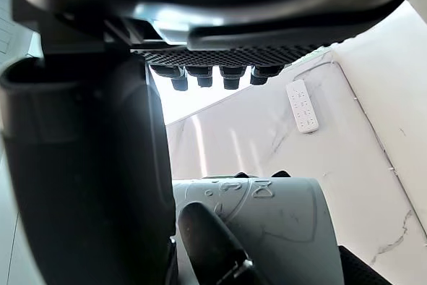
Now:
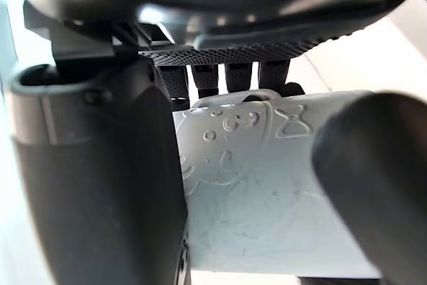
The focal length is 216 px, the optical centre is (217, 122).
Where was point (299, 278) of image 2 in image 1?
out of view
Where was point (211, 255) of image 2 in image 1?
out of view
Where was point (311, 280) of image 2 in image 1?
out of view
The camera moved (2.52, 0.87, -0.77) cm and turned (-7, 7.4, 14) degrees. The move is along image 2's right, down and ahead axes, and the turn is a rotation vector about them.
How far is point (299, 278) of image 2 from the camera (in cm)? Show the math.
Same point in image 1: out of view, so can't triangulate
Depth by eye ≈ 7.1 cm
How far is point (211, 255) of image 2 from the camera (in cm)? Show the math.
Same point in image 1: out of view, so can't triangulate
Depth by eye ≈ 7.2 cm
